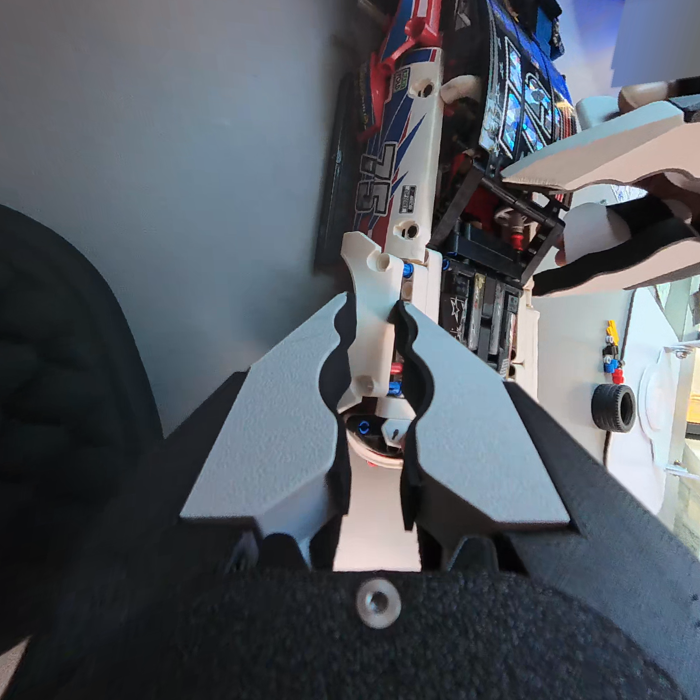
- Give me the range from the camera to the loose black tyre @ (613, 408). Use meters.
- It's 0.315 m away.
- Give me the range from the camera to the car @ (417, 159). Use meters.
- It's 0.150 m away.
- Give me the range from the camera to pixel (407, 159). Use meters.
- It's 0.152 m away.
